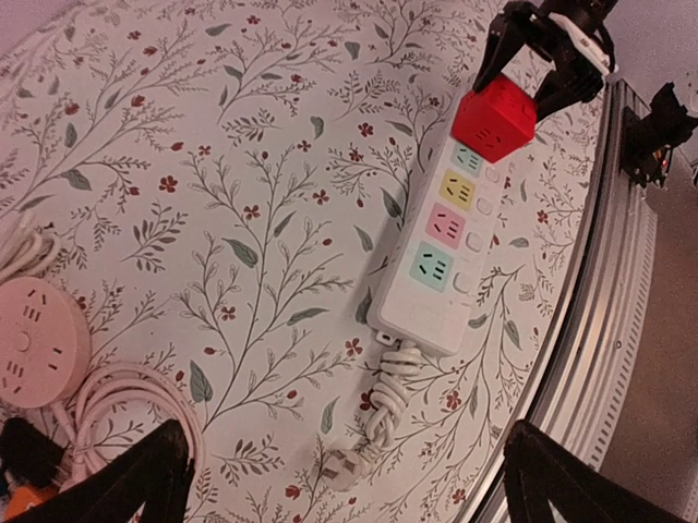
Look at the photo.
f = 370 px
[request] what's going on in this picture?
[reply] a black robotic gripper is holding a red cube at the end of a white power strip on a floral-patterned surface, with a round white socket and coiled cord off to the left.
[request] how much sideways and how much vertical for the gripper to target the cube @ (x=494, y=118)
Use mm.
[reply] Right: 133 mm and up: 73 mm
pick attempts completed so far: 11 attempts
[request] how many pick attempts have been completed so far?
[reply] 11 attempts
[request] Would the gripper have to move left or right to meet the strip @ (x=469, y=286)?
[reply] Right
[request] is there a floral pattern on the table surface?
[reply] yes, it's covered in leafy stems and small red flowers.
[request] By how much should the gripper move forward to bring its tips level with the round white socket @ (x=27, y=343), in mm?
[reply] 91 mm
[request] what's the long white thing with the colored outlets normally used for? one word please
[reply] power
